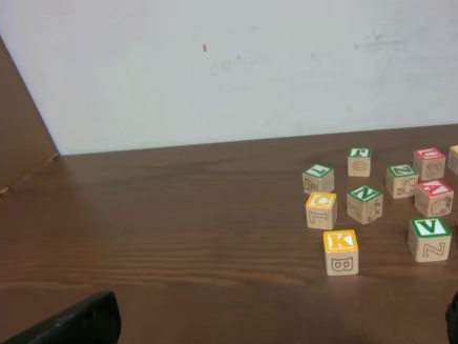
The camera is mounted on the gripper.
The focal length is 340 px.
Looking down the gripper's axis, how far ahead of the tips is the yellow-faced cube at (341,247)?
around 18.5 cm
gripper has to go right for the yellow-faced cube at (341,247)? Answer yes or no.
yes
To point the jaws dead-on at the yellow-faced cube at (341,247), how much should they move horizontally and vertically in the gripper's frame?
right 5.7 cm and down 11.2 cm
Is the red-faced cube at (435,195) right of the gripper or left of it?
right
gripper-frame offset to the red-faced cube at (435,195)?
right 16.6 cm, down 9.3 cm and forward 25.3 cm
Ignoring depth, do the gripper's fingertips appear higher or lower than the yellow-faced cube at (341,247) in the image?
lower
